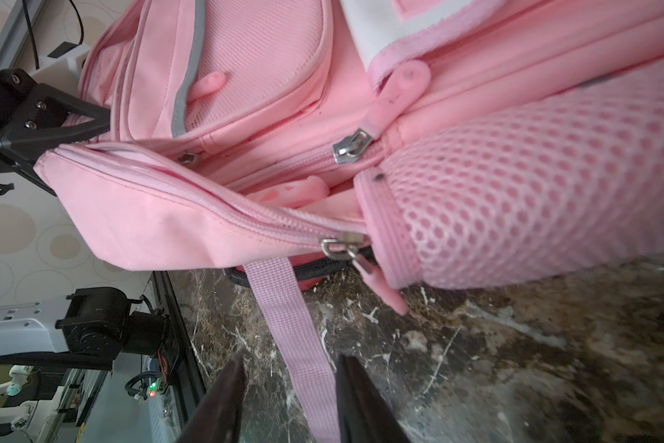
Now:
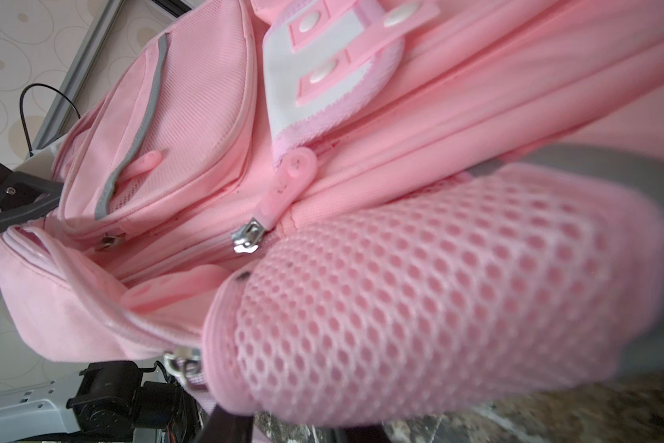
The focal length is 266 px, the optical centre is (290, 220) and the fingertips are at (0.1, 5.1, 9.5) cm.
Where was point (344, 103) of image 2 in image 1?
[461, 17]
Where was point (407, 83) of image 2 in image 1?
[523, 0]
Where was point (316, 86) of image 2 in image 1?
[422, 0]
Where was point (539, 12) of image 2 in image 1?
out of view
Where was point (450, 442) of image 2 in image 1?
[467, 346]
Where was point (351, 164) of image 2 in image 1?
[462, 79]
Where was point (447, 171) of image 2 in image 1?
[567, 83]
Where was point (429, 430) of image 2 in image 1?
[446, 338]
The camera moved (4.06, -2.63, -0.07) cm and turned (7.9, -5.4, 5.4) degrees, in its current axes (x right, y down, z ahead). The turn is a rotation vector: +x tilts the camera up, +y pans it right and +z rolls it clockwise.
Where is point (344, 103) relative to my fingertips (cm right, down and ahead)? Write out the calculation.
Same point in image 1: (461, 17)
Lens distortion: small
With the camera's turn undone = (461, 17) rotated by (-7.9, 5.4, -5.4) degrees = (462, 45)
Disparity in x = 462 - 344 = 118 px
Pixels from centre = 462 - 290 = 172 px
Depth = (focal length * move right - pixels from centre * move ahead) / disparity = (266 * 4.06 - 172 * (-0.07)) / 118 = (1079.96 - (-12.04)) / 118 = 1092 / 118 = 9.3 cm
Right of the camera ≈ 1.9 cm
Down from the camera ≈ -3.8 cm
From the fingertips = (right, down, depth) - fingertips = (1.9, -3.8, 9.3) - (0.1, 5.1, 9.5) = (1.8, -8.9, -0.2) cm
Between the fingers? no
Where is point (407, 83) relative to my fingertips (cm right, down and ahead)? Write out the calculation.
Same point in image 1: (523, 0)
Lens distortion: small
With the camera's turn undone = (523, 0) rotated by (-7.9, 5.4, -5.4) degrees = (522, 20)
Disparity in x = 522 - 407 = 115 px
Pixels from centre = 522 - 290 = 232 px
Depth = (focal length * move right - pixels from centre * move ahead) / disparity = (266 * 4.06 - 232 * (-0.07)) / 115 = (1079.96 - (-16.24)) / 115 = 1096.2 / 115 = 9.5 cm
Right of the camera ≈ 4.2 cm
Down from the camera ≈ -4.6 cm
From the fingertips = (right, down, depth) - fingertips = (4.2, -4.6, 9.5) - (0.1, 5.1, 9.5) = (4.1, -9.7, 0.0) cm
Between the fingers? no
